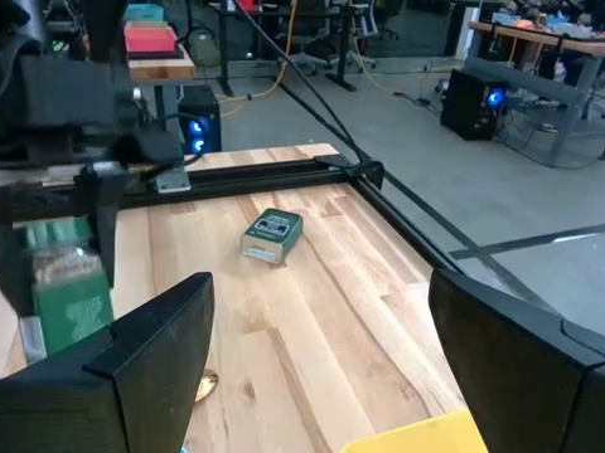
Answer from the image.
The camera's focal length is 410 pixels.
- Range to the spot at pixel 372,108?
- 4119 mm or so.
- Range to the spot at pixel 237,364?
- 400 mm or so.
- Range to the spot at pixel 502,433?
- 86 mm or so.
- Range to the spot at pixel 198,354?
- 93 mm or so.
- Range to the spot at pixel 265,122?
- 3561 mm or so.
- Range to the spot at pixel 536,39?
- 2961 mm or so.
